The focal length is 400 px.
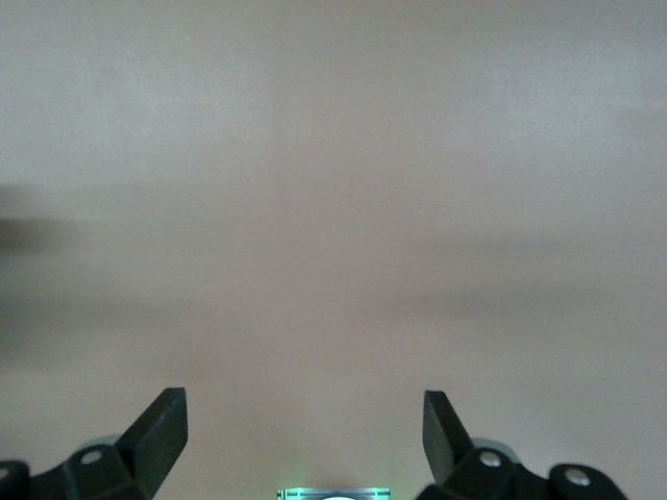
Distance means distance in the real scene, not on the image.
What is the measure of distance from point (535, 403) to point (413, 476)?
0.236m

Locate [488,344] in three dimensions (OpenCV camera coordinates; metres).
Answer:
(0.233, 0.142, 0.615)

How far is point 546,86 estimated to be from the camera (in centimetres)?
52.4

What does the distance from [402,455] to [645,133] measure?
60.0 cm

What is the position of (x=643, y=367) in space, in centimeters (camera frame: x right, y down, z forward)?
(48.1, 18.1, 62.5)

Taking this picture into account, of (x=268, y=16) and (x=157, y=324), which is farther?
(x=157, y=324)

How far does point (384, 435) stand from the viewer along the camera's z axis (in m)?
0.659

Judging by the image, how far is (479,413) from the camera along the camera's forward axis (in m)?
0.644

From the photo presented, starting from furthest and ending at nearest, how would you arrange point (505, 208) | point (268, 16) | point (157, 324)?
point (157, 324) → point (505, 208) → point (268, 16)

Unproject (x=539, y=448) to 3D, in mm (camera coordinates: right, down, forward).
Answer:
(336, 325, 660)

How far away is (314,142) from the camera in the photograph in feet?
1.797

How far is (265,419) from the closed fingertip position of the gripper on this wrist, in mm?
541

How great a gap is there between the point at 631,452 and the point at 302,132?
2.410 ft

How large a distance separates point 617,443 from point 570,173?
18.00 inches

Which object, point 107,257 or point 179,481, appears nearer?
point 107,257

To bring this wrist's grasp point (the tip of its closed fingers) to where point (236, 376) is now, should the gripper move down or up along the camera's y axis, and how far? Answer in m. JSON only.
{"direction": "down", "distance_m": 0.137}

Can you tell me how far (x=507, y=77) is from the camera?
52.2cm

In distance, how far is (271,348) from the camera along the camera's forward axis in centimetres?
62.1

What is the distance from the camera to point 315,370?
2.066 ft

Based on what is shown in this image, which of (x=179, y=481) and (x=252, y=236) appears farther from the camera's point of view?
(x=179, y=481)

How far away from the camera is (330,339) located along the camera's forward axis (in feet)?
2.025

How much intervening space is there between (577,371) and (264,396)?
49.5 centimetres

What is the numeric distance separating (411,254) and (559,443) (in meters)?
0.411

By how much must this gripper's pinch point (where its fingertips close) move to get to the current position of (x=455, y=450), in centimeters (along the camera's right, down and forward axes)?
(4.5, -0.4, -5.1)

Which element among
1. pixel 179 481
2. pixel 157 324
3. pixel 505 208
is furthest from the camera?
pixel 179 481

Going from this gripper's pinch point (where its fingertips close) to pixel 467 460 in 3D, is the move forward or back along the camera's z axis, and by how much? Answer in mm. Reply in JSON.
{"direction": "back", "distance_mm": 59}

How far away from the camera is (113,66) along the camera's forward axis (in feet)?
1.709
